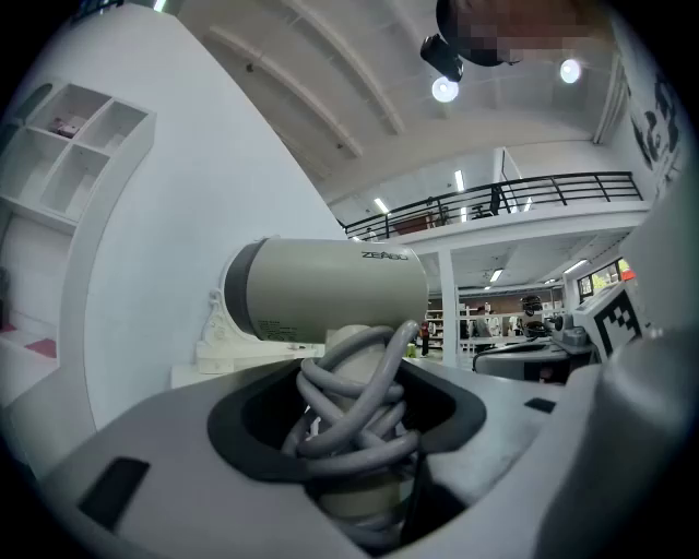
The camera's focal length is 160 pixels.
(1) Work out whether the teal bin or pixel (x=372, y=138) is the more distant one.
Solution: Not visible.
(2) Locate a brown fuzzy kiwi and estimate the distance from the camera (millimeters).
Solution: Not in the image.
(3) At which pixel can you see the barrel, and how far away, in millimeters?
Solution: (x=327, y=288), 95 millimetres
(4) the depth at pixel (x=447, y=314) (millimeters)? A rough figure will do. Digits only.
Solution: 2498
